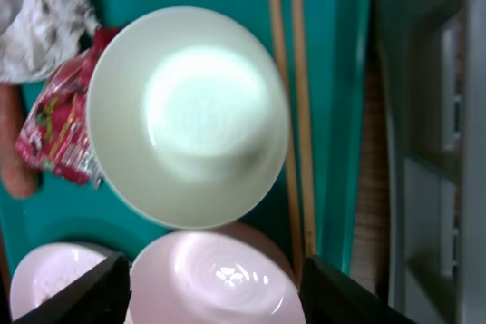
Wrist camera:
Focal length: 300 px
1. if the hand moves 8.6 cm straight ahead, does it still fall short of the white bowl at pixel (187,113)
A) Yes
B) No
A
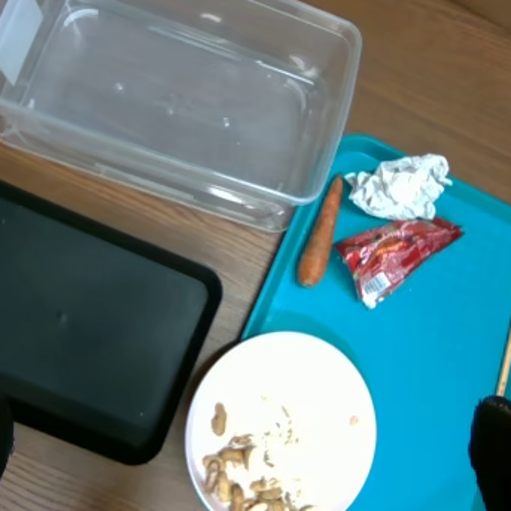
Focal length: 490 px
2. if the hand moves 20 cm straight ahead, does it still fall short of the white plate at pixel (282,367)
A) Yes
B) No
A
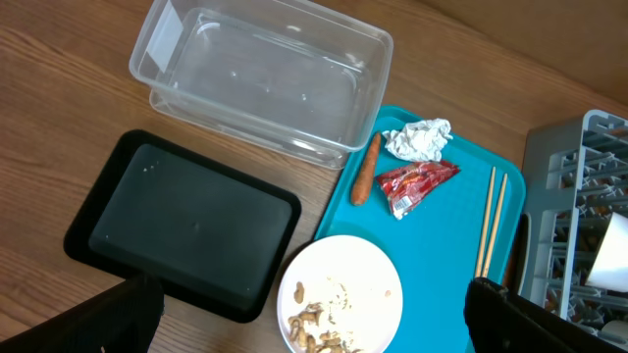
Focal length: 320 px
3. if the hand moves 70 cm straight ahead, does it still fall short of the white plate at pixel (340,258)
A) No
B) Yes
A
